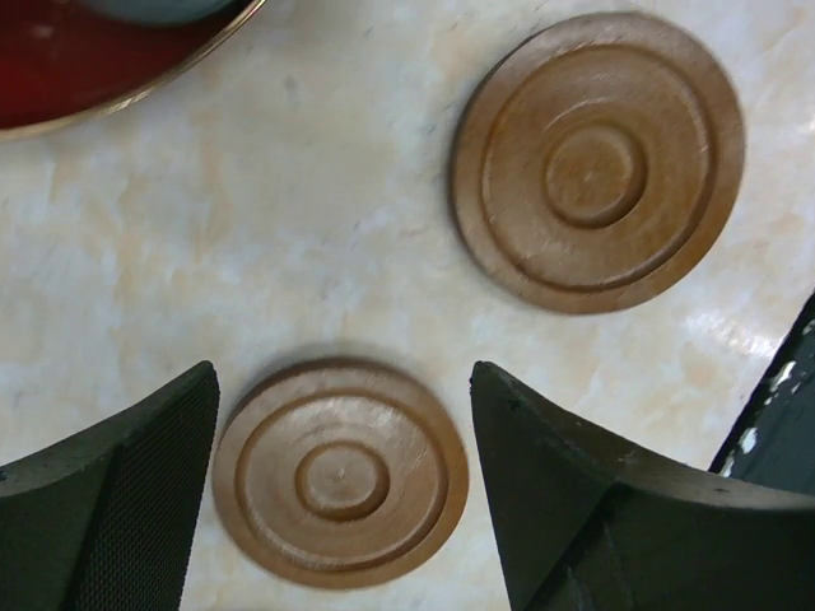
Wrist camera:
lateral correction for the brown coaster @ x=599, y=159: right: 9.6 cm
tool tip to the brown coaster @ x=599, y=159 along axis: 9.3 cm
